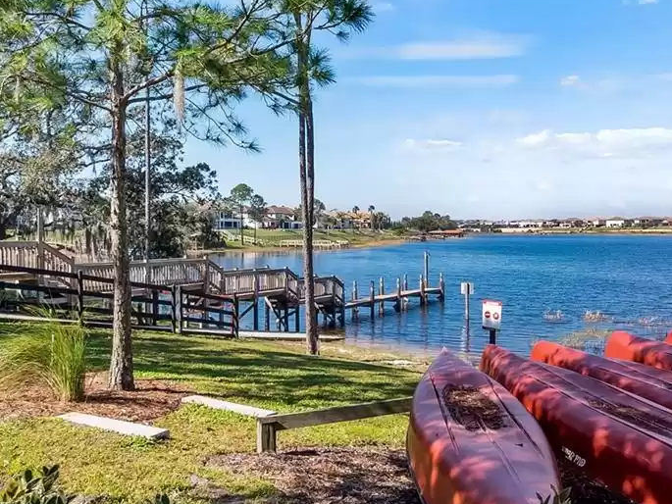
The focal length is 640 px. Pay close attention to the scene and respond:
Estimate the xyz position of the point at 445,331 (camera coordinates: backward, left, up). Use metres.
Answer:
(-25.10, -4.36, -3.17)

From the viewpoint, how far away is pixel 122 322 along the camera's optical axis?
7.29 metres

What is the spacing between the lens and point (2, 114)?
6828mm

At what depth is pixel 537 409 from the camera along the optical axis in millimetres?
5009

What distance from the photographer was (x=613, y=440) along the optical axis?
4093 mm

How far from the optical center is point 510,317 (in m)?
27.6

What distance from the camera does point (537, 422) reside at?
475cm

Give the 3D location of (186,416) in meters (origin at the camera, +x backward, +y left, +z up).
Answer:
(-6.54, 1.49, -1.66)

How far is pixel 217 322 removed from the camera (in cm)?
1766

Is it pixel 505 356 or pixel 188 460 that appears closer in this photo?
pixel 188 460

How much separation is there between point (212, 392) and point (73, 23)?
4.28m

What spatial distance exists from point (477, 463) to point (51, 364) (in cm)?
501

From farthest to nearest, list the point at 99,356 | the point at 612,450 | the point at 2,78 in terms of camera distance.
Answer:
the point at 99,356
the point at 2,78
the point at 612,450

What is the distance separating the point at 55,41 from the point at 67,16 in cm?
27

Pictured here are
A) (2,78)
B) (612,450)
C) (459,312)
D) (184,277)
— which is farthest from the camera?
(459,312)

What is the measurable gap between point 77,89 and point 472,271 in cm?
5543

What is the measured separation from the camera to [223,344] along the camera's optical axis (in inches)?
511

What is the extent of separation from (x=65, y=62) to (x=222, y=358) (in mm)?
5582

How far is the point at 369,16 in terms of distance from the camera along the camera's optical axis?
6.28 meters

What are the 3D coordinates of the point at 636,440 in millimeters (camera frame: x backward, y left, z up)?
(-3988, -1907, -1199)

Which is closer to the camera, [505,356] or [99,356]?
[505,356]

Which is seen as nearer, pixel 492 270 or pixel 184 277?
pixel 184 277

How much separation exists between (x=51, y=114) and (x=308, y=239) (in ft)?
25.0
